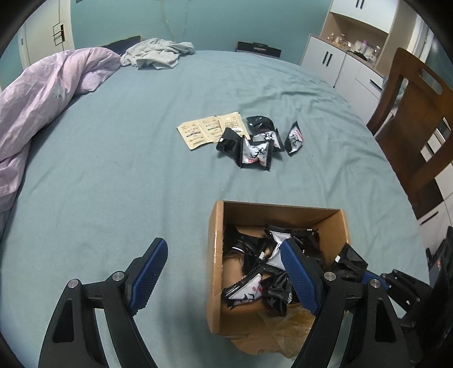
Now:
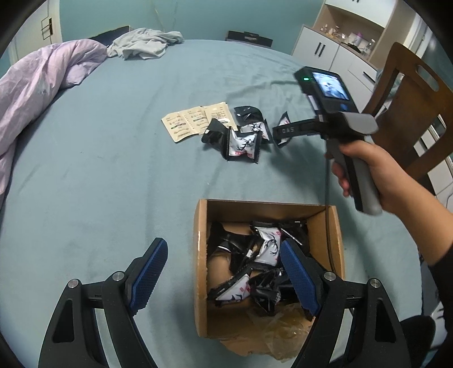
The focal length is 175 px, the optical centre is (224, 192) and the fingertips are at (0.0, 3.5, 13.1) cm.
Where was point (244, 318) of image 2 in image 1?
[255, 318]
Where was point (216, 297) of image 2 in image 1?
[229, 296]
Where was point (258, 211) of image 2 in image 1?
[272, 215]
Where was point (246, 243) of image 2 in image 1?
[259, 245]
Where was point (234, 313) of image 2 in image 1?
[246, 313]
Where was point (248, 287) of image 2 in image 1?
[260, 287]
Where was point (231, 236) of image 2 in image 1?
[245, 238]
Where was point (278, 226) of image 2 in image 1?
[290, 233]
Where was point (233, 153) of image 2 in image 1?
[246, 160]
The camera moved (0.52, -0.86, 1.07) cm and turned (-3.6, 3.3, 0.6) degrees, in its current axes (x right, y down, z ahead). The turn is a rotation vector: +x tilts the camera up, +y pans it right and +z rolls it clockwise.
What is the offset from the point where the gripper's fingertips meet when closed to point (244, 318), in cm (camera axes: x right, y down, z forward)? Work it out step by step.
In image 1: (255, 318)
Lens distortion: large, but it has little effect on this depth
With the camera's turn undone = (255, 318) rotated by (3.6, -3.3, -0.6) degrees = (245, 301)
Parallax in y = 301 - 318 = -17 px
Pixels from centre = 301 - 192 = 109 px
Depth = (focal length * move down - pixels from centre * move ahead) / parallax = (175 * (-0.86) - 109 * 1.07) / (-17) = (-150.5 - 116.63) / (-17) = -267.13 / (-17) = 15.7 cm
Right of the camera: about 2.2 cm
Down from the camera: about 14.0 cm
From the fingertips = (right, down, depth) - fingertips = (2.2, 14.0, 15.7) - (0.0, 3.5, 13.1) = (2.2, 10.5, 2.6) cm
Between the fingers? no
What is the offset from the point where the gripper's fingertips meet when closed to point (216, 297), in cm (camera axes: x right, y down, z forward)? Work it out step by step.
In image 1: (229, 296)
Lens distortion: large, but it has little effect on this depth
With the camera's turn undone = (229, 296) rotated by (3.6, -3.3, -0.6) degrees = (220, 282)
Parallax in y = 282 - 297 = -15 px
Pixels from centre = 282 - 192 = 90 px
Depth = (focal length * move down - pixels from centre * move ahead) / parallax = (175 * (-0.86) - 90 * 1.07) / (-15) = (-150.5 - 96.3) / (-15) = -246.8 / (-15) = 16.5 cm
Right of the camera: about -0.9 cm
Down from the camera: about 11.3 cm
From the fingertips = (right, down, depth) - fingertips = (-0.9, 11.3, 16.5) - (0.0, 3.5, 13.1) = (-0.9, 7.8, 3.4) cm
Between the fingers? no
